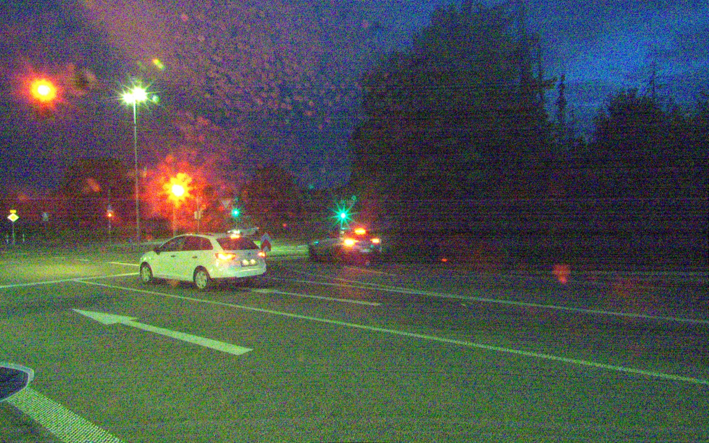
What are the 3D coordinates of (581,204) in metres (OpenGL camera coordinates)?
(9.60, 0.96, -15.38)

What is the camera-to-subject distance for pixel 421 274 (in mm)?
12920

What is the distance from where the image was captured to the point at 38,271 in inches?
522

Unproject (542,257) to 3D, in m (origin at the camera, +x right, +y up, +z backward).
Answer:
(8.27, -1.25, -15.98)

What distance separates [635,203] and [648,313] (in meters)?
11.4

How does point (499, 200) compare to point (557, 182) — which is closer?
point (557, 182)

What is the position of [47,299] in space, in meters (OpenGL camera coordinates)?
(-6.72, -1.49, -7.91)

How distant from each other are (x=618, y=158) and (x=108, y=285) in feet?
70.2

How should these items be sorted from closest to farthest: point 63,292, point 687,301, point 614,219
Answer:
point 687,301
point 63,292
point 614,219

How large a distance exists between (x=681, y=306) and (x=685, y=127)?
35.4ft

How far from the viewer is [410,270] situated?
14.4 metres

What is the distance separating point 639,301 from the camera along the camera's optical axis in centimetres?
804

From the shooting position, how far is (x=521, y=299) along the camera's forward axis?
8.27 meters

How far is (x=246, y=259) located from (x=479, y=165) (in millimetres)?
13906

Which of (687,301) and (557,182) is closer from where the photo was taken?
(687,301)

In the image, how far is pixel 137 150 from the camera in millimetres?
25227

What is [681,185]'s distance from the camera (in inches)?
553

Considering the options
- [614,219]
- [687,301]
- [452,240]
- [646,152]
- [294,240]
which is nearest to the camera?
[687,301]

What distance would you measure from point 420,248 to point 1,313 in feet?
59.3

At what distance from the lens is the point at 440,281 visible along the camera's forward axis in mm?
10980

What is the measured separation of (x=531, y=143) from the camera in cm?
1757

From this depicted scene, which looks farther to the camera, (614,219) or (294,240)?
(294,240)

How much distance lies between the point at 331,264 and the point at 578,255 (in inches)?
415
